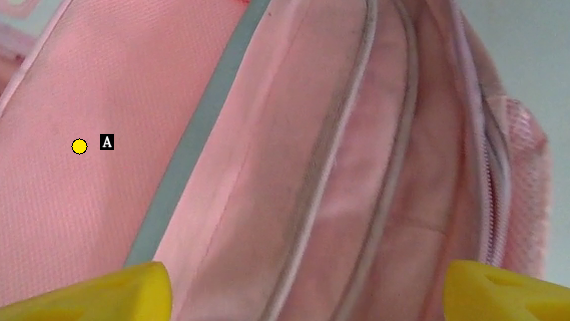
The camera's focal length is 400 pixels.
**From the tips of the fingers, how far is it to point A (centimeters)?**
Approx. 12.8 cm.

